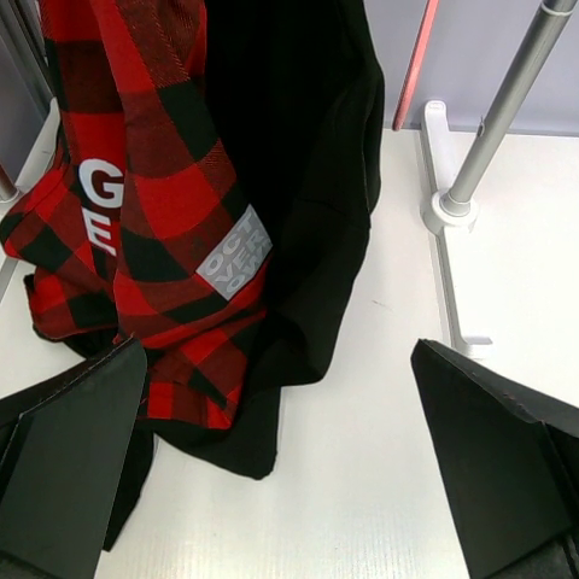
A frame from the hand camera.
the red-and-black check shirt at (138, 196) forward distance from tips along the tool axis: 3.7in
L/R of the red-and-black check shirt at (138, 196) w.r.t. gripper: left
